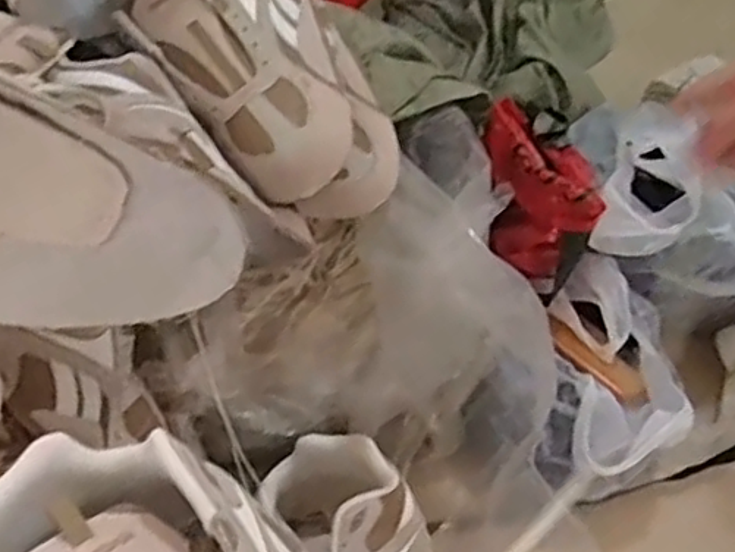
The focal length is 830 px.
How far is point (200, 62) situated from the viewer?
636 millimetres

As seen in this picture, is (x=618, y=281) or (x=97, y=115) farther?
(x=618, y=281)

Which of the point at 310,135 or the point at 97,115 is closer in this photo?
the point at 97,115

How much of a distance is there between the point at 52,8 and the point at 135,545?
0.431 meters

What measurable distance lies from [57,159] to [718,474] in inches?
27.18

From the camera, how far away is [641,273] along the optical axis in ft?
2.707

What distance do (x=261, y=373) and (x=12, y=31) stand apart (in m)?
0.337

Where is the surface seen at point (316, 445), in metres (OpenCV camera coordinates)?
(-0.042, 0.140, 0.707)

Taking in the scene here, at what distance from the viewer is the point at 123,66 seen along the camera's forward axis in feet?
1.902

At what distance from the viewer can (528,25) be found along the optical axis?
1.081m

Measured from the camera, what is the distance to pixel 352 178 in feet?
2.232

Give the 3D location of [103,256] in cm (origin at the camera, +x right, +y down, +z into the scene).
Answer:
(-16.8, -1.3, 53.6)

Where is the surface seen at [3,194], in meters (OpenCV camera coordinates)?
(-0.227, -0.052, 0.523)

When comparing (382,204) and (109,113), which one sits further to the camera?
(382,204)

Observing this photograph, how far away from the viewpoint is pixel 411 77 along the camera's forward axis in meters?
0.832

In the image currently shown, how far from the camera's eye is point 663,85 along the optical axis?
41.01 inches

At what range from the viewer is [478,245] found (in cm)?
69.8

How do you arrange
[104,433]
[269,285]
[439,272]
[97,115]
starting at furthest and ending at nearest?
[269,285] > [439,272] > [104,433] > [97,115]

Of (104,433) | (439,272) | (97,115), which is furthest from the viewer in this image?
(439,272)

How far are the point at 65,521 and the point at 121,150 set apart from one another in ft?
0.741

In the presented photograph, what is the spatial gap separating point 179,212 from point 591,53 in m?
0.833

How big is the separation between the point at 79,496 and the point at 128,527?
1.82 inches

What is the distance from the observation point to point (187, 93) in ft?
2.083
